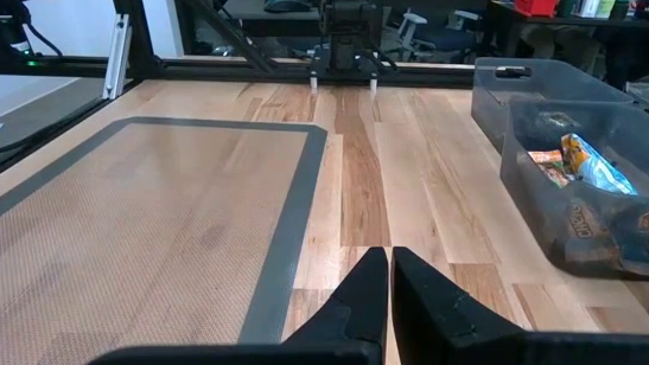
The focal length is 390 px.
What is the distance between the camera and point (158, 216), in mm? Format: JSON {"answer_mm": 366}
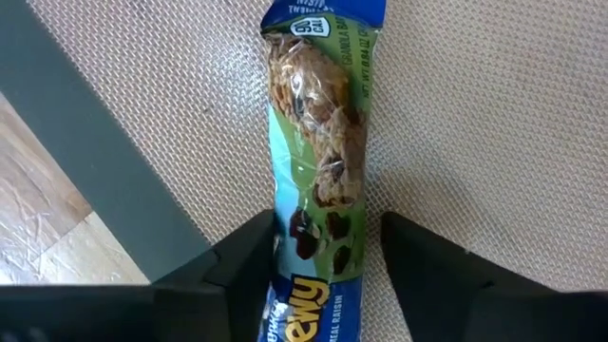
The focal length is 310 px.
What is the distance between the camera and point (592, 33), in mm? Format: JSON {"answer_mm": 105}
